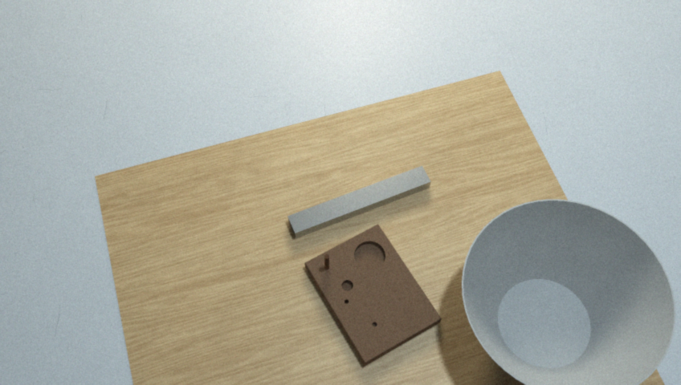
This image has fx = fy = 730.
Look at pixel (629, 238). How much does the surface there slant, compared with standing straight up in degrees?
26°

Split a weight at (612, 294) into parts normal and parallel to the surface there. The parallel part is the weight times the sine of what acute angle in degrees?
59°

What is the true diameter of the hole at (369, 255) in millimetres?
29 millimetres

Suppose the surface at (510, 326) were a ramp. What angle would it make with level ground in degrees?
0°

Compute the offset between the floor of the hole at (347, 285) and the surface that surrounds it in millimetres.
6 millimetres

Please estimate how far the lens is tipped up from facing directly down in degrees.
28°

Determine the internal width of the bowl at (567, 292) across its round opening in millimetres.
168 millimetres

